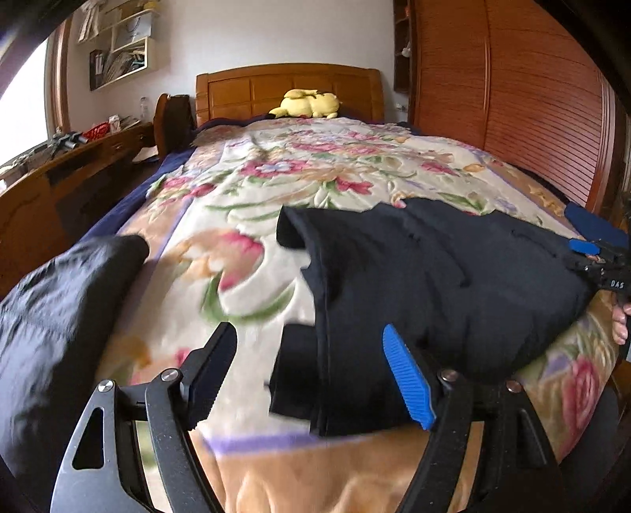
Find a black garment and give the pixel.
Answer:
(442,284)

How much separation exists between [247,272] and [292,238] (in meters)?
0.07

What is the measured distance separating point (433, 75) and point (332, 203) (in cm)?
142.4

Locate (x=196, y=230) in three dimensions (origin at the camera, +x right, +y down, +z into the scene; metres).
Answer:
(-0.187, -0.058, 0.372)

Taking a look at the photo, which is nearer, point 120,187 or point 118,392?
point 118,392

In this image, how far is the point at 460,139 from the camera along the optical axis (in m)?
1.02

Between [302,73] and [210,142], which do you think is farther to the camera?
[302,73]

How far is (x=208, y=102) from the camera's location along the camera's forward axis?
1304 mm

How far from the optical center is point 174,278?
0.28m

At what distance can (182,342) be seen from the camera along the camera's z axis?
202 mm

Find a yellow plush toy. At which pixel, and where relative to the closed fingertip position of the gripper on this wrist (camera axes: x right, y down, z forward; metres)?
(310, 103), offset (0.002, -1.000, 1.100)

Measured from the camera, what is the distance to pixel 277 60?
1297mm

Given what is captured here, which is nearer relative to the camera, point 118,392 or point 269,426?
point 118,392

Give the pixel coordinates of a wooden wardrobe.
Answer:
(513, 98)

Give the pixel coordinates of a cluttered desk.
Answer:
(79,158)

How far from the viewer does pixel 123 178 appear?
102.0 cm

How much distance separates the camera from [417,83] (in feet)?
3.88

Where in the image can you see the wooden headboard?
[245, 88]

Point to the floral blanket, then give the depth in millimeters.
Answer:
(245, 205), 438 millimeters

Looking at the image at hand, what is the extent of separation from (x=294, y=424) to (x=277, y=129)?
137.7 centimetres

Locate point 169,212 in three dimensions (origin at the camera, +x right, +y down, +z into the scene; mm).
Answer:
(-292, -111, 439)

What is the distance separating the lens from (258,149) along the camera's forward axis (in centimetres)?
77.5

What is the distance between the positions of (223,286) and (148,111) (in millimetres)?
1941
